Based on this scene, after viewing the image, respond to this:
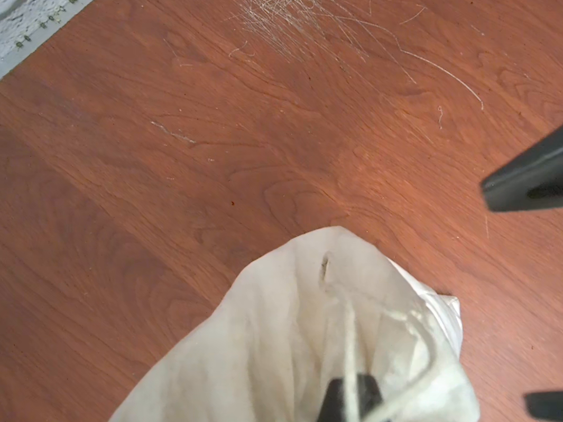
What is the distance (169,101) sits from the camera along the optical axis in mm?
417

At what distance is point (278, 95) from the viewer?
0.401m

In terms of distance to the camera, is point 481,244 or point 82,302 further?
point 82,302

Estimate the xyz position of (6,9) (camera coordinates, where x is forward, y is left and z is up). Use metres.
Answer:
(0.444, 0.289, 0.208)

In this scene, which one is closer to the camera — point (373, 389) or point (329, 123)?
point (373, 389)

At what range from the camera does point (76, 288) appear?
386 millimetres

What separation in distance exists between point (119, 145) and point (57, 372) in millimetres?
204

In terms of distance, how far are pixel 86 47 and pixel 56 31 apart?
0.062 m

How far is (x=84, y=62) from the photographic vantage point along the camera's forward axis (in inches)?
17.36

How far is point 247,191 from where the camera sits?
38.3 centimetres

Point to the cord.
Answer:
(427, 366)

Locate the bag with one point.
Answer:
(261, 355)

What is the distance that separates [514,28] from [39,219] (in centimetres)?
55.7

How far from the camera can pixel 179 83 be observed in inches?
16.54

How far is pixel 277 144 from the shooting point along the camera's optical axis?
0.389 m

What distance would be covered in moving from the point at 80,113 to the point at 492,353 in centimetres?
48.2

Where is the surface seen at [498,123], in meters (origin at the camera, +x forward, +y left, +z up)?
(0.358, -0.246, 0.092)

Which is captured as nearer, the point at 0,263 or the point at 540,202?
the point at 540,202

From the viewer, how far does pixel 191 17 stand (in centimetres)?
43.7
